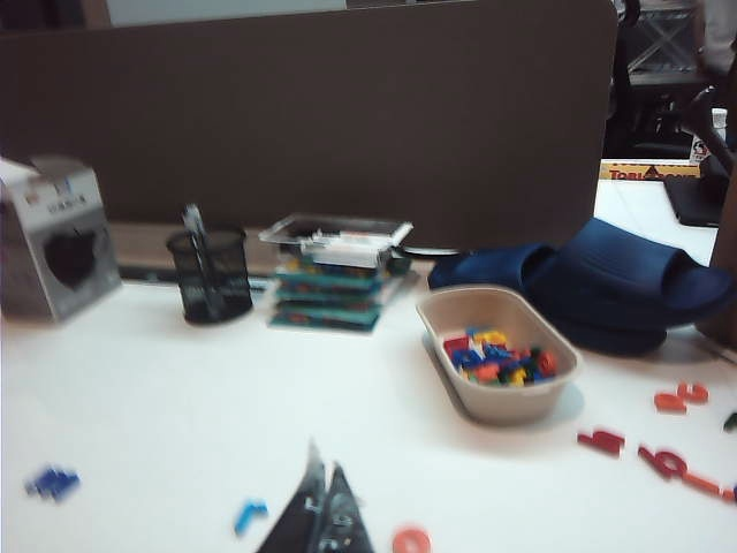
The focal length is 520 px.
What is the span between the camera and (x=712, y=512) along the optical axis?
35.2 centimetres

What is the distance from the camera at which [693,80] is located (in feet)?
10.207

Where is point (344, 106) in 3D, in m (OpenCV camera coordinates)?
(-0.040, -0.224, 0.697)

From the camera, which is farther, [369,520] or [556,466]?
[556,466]

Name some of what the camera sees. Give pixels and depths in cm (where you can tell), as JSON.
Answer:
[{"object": "light blue letter", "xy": [250, 514], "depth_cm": 36.3}, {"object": "orange-red letter", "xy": [411, 539]}]

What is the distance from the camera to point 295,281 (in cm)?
64.6

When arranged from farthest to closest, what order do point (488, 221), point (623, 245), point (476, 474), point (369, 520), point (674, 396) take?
point (488, 221) → point (623, 245) → point (674, 396) → point (476, 474) → point (369, 520)

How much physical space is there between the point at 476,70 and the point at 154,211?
540 mm

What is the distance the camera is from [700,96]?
1.872ft

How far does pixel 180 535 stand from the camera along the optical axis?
0.354 metres

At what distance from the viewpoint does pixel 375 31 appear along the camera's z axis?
647 millimetres

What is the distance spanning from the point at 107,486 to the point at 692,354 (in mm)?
541

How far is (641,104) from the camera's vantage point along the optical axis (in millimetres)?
3139

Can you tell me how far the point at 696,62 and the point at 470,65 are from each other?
11.040 feet

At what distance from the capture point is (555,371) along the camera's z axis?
467 millimetres

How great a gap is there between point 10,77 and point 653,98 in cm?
328.3

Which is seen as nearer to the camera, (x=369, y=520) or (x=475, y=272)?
(x=369, y=520)

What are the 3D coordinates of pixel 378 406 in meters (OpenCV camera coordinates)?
(0.003, 0.119, 0.473)
